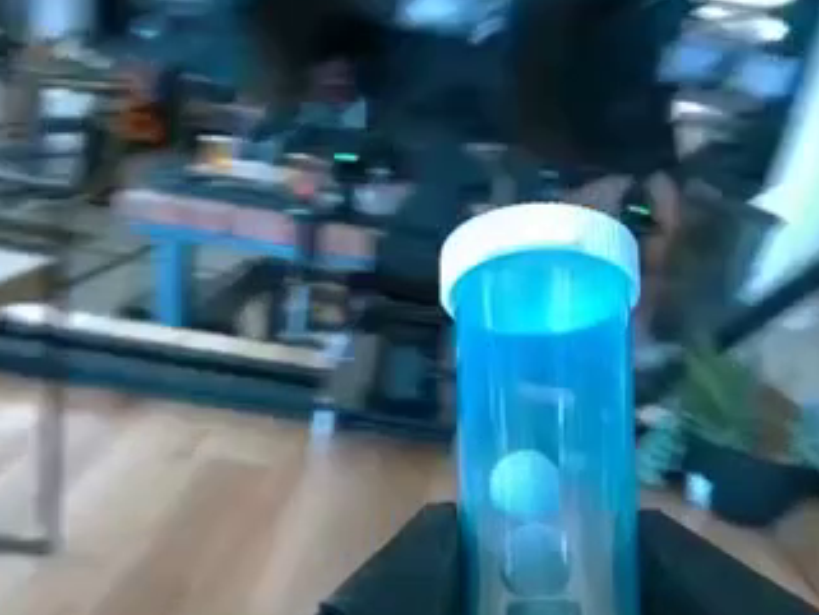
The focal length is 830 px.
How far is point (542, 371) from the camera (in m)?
0.10
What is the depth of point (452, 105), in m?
0.21
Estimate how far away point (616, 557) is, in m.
0.09
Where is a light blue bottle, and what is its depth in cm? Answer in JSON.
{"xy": [542, 271], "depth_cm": 9.9}
